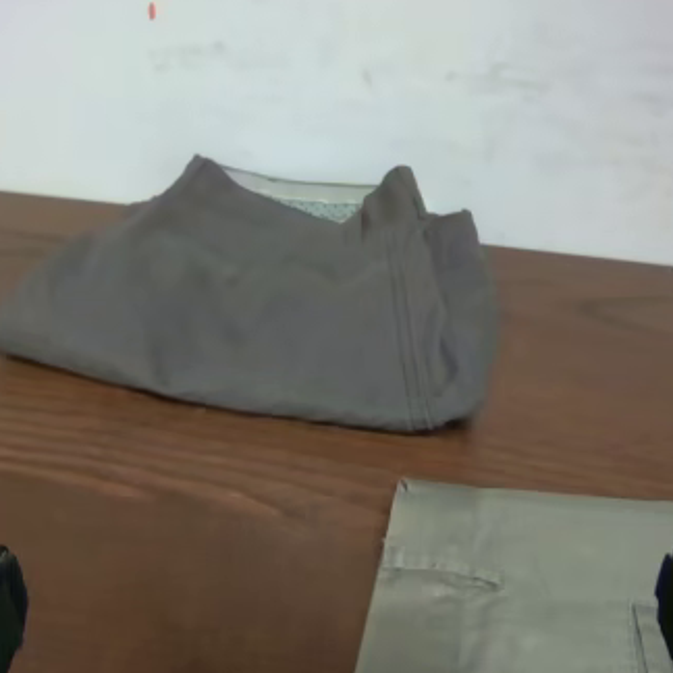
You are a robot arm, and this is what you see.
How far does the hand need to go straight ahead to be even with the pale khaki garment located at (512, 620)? 0.133m.
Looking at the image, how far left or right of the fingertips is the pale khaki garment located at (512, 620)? Right by 0.072m.
